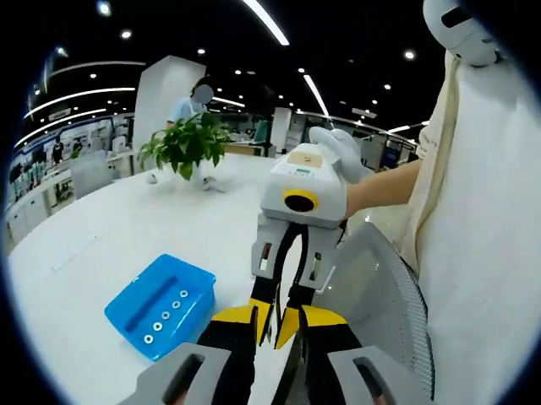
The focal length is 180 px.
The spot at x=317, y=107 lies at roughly 452.2 centimeters from the camera.
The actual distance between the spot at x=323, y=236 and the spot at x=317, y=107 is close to 561.6 centimeters.
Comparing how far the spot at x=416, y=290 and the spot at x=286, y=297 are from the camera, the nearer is the spot at x=416, y=290.
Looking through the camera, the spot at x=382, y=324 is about 17.5 centimeters away.
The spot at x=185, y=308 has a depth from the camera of 23.5 centimeters.
